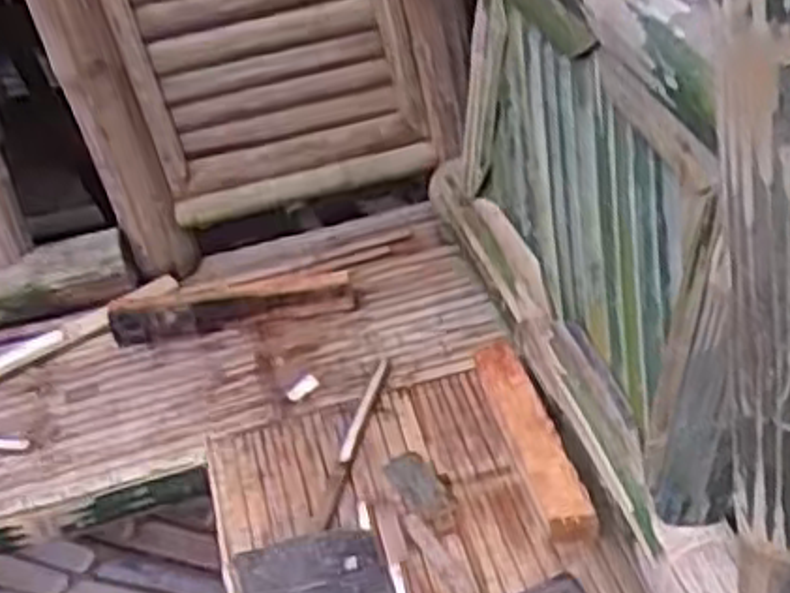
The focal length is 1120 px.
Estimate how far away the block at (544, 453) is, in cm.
130.6
